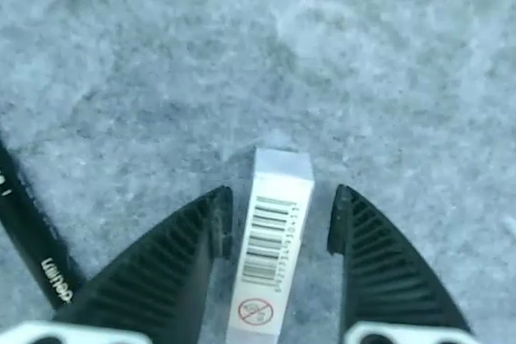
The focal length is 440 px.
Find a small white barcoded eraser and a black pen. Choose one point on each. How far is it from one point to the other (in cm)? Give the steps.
Small white barcoded eraser: pixel (272, 258), depth ≈ 11.6 cm
Black pen: pixel (2, 187), depth ≈ 11.8 cm
Offset in the image plane ≈ 7.5 cm
Depth offset = 11.8 − 11.6 = 0.2 cm
Distance = √(offset in the image plane² + depth offset²) = √(7.5² + 0.2²) = 7.5 cm
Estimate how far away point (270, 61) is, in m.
0.111
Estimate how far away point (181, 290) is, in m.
0.089
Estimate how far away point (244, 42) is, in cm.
11.0
